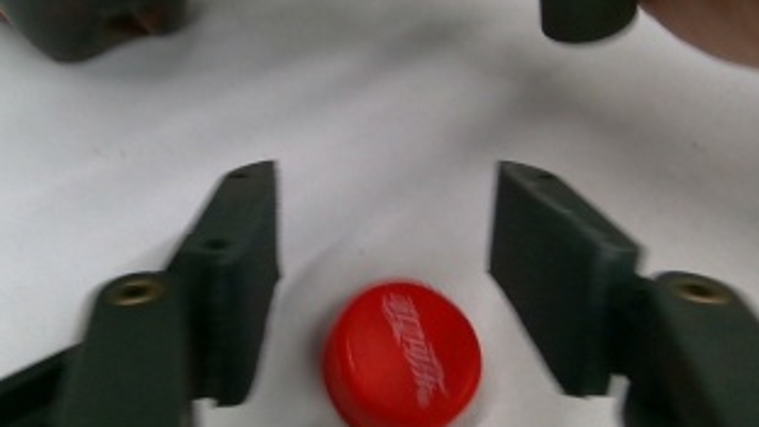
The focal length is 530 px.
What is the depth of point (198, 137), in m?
0.136
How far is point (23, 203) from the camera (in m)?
0.118
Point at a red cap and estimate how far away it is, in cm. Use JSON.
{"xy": [401, 359], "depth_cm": 10.6}
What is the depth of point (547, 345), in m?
0.085
